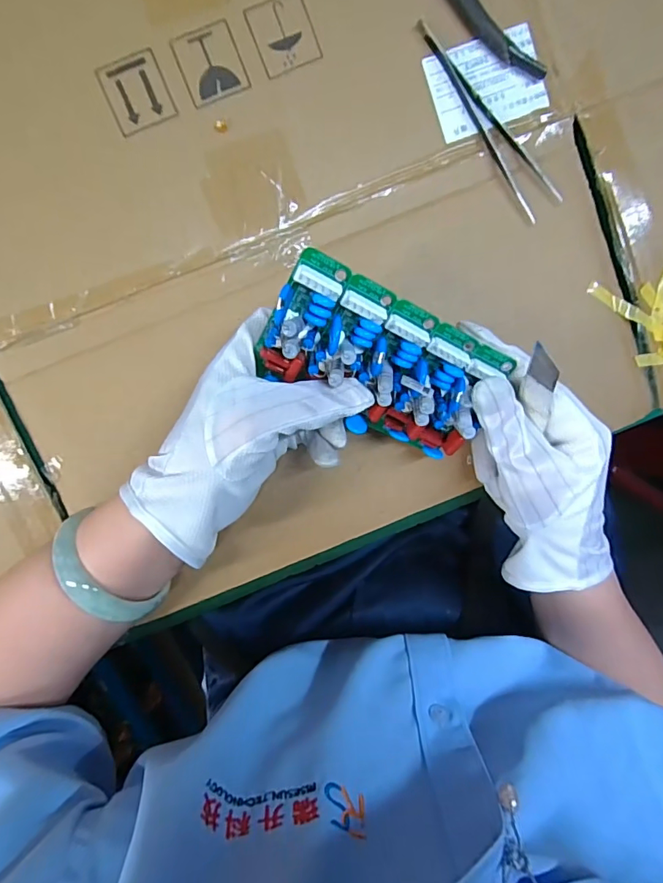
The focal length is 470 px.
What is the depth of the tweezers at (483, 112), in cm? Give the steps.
Edges: (419, 21), (560, 201)
Actual size across the line of sight ≈ 14.1 cm
Apparent size = √((560 − 419)² + (201 − 21)²) = 229 px
Depth = focal length × actual size ÷ apparent size = 470 × 14.1 ÷ 229 = 28.9 cm
